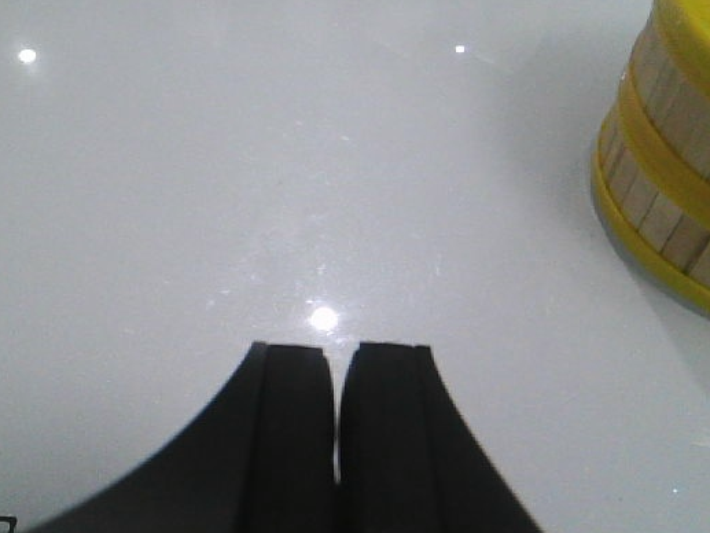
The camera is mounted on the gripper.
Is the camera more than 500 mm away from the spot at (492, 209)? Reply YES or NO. NO
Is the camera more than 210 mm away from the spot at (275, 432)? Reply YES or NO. NO
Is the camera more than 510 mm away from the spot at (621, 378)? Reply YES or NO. NO
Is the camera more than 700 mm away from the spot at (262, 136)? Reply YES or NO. NO
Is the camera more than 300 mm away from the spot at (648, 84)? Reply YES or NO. YES
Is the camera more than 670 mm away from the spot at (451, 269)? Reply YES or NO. NO
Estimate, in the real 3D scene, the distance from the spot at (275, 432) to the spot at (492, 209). Looks like 353 mm.
